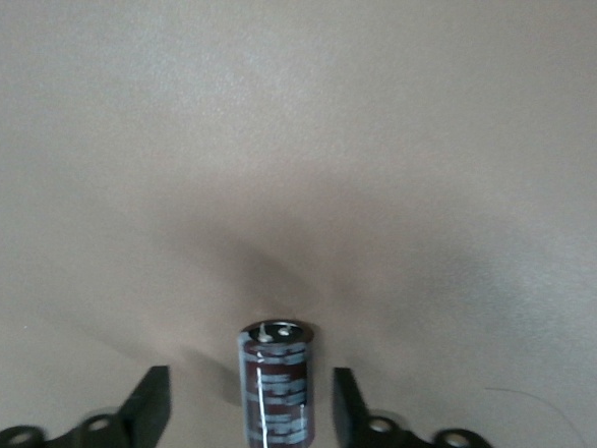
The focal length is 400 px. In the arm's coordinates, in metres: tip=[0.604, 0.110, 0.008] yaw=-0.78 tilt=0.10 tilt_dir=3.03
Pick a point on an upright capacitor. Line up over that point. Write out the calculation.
Upright capacitor: pixel (278, 386)
Going straight down, the gripper lands at: (250, 397)
Gap right in the picture ≈ 0.013 m
Gap up in the picture ≈ 0.013 m
Picture right, in the arm's axes = (cos(yaw), sin(yaw)) = (cos(-0.78), sin(-0.78)) = (0.711, -0.703)
Picture up, in the arm's axes = (-sin(yaw), cos(yaw)) = (0.703, 0.711)
Move = gap right * picture right + gap up * picture up = 0.013 * (0.711, -0.703) + 0.013 * (0.703, 0.711) = (0.018, 0.000) m
Goal = tip + move = (0.604, 0.110) + (0.018, 0.000) = (0.622, 0.110) m
Length of the move = sqrt(0.018^2 + 0.000^2) = 0.018 m
Lined up already (within 0.02 m)? 0.018 < 0.02, so yes
